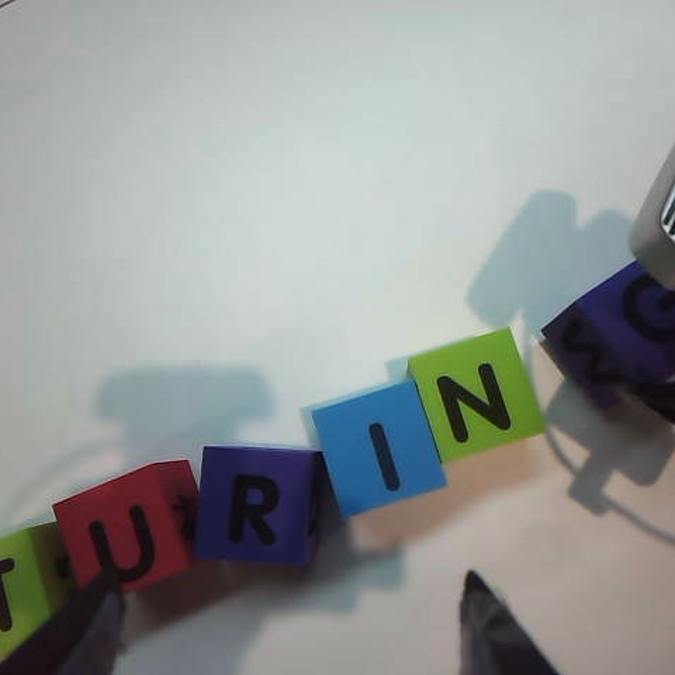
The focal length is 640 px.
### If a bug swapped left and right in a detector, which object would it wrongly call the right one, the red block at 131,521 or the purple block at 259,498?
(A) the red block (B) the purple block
(A)

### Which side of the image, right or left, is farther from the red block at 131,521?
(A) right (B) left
(A)

